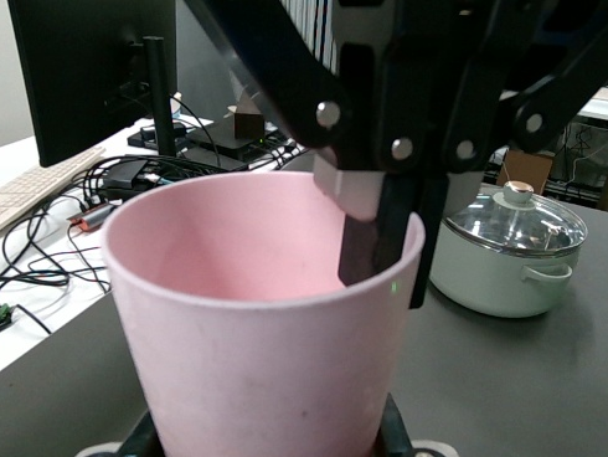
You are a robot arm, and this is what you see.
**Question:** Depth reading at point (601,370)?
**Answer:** Point (601,370) sits about 69.4 cm away.

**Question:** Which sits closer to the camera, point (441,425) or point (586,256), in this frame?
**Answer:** The nearer one is point (441,425).

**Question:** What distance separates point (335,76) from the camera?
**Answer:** Point (335,76) sits about 10.8 cm away.

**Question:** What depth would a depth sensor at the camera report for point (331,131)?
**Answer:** The depth is 10.9 cm.

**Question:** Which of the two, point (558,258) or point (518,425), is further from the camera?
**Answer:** Looks like point (558,258).

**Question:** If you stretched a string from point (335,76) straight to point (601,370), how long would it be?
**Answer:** That's roughly 76.9 cm.

